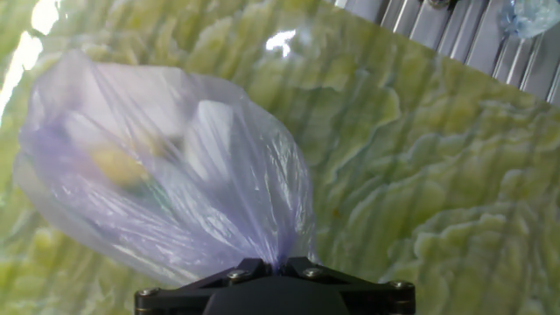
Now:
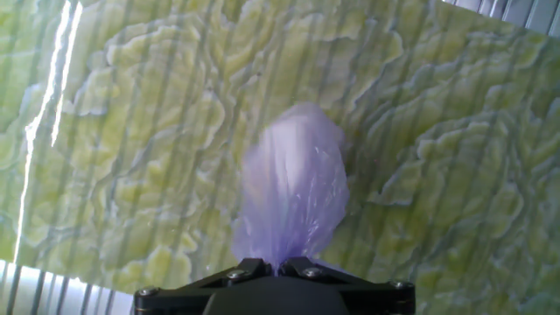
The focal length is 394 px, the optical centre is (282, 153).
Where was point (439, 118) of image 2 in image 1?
[442, 204]
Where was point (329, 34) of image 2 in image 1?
[309, 81]
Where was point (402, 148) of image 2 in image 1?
[394, 239]
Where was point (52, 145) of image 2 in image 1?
out of view
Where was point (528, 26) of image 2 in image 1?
[550, 101]
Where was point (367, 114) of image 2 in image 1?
[350, 188]
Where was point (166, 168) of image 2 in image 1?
[60, 238]
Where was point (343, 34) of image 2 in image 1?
[326, 83]
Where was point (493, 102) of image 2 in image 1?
[509, 190]
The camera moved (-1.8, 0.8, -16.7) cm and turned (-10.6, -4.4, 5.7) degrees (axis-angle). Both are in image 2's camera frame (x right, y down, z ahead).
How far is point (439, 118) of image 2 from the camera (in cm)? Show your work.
Match in image 1: (442, 204)
Lens distortion: small
Without the rotation = (442, 204) rotated by (10.6, 4.4, -5.7) degrees = (479, 113)
Shift in x = 479 - 439 = 40 px
Pixels from centre = 479 - 282 = 197 px
Depth = (focal length · move right - pixels from centre · move ahead) / shift = (394 · (-1.8) - 197 · (-16.7)) / 40 = (-709.2 - (-3289.9)) / 40 = 2580.7 / 40 = 64.5 cm
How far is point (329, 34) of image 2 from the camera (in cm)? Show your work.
Match in image 1: (309, 81)
Lens distortion: small
Without the rotation = (309, 81) rotated by (10.6, 4.4, -5.7) degrees = (330, -3)
Shift in y = -3 - 34 = -37 px
Pixels from centre = -3 - 153 = -156 px
Depth = (focal length · move down - pixels from centre · move ahead) / shift = (394 · 0.8 - (-156) · (-16.7)) / (-37) = (315.2 - 2605.2) / (-37) = -2290 / (-37) = 61.9 cm
